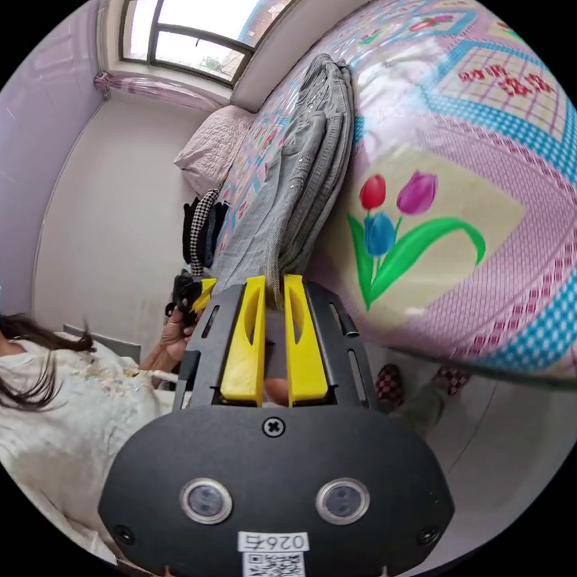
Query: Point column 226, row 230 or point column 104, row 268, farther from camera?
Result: My answer is point column 104, row 268.
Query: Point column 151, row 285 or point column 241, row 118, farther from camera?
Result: My answer is point column 151, row 285.
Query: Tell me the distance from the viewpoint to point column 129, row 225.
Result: Estimated at 1.51 m.
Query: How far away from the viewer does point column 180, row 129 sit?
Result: Its depth is about 1.43 m.
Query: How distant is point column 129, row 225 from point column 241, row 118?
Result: Approximately 1.55 m.
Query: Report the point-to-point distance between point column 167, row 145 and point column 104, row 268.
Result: About 1.48 m.
